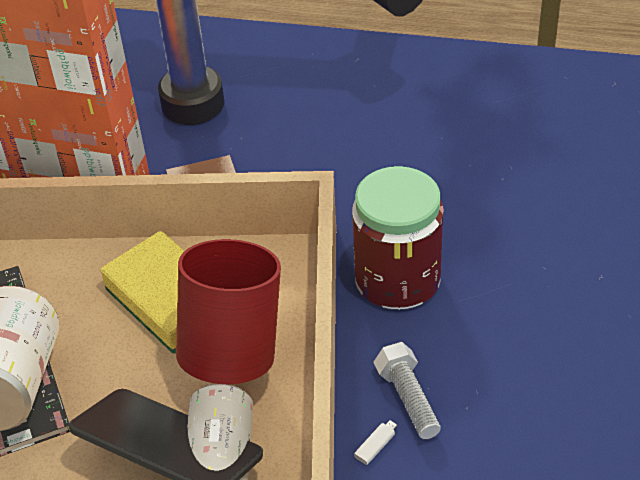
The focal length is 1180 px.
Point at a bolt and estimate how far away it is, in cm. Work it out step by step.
Position in the image: (407, 386)
Endpoints: (387, 346), (432, 436)
Size in pixels = sqrt((432 - 387)**2 + (436 - 346)**2) = 101 px
Physical size ~ 8.9 cm
Distance = focal length * physical size / size in pixels = 1180 * 8.9 / 101 = 104.0 cm
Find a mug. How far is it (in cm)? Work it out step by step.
Position in the image: (227, 318)
Endpoints: (225, 383), (230, 239)
Size in pixels = sqrt((230 - 225)**2 + (383 - 239)**2) = 144 px
Physical size ~ 12.2 cm
Distance = focal length * physical size / size in pixels = 1180 * 12.2 / 144 = 100.0 cm
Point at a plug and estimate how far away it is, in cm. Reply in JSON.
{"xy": [375, 442], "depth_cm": 98.5}
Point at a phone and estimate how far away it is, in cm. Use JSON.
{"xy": [153, 437], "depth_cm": 94.8}
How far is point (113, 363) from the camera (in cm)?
106.0
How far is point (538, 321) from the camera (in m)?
1.074
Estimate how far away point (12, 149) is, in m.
1.159
